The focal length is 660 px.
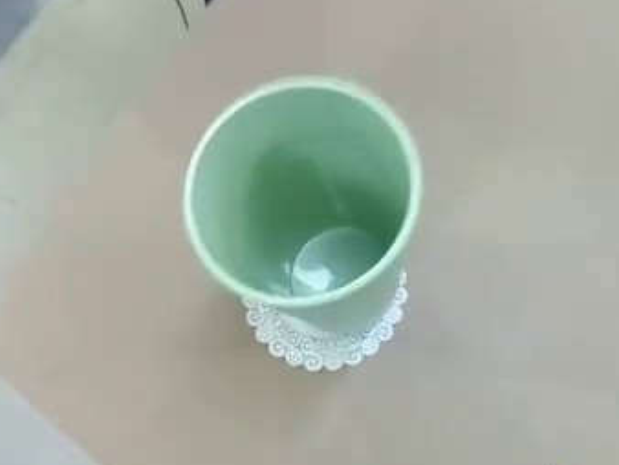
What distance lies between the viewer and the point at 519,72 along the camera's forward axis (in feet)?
1.35

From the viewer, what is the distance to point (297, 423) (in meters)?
0.36

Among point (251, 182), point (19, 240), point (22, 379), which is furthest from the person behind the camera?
point (19, 240)

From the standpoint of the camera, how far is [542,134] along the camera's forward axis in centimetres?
39.7

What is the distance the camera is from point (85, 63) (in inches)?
56.89

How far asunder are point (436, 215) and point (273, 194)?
0.392 ft

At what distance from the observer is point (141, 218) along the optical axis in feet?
1.33

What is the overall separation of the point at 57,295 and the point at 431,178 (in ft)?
0.80

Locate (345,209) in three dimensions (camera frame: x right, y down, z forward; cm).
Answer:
(1.9, -1.3, 36.1)

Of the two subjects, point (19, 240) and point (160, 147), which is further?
point (19, 240)

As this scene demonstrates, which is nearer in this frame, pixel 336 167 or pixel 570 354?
pixel 336 167

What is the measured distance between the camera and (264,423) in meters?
0.36

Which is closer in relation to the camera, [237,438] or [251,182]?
[251,182]

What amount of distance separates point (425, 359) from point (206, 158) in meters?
0.19

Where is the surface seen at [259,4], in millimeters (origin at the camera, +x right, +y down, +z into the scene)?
(-37, -159, 445)

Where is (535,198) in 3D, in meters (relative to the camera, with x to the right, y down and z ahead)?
(0.136, -0.022, 0.385)

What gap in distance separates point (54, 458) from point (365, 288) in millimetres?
1183

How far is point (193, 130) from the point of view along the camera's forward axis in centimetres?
42.1

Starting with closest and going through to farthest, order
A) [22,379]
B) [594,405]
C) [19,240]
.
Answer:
[594,405] → [22,379] → [19,240]

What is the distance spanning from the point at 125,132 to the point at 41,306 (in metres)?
0.12

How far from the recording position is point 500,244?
379 millimetres

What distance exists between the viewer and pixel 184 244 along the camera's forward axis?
399 mm

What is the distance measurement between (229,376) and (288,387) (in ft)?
0.11
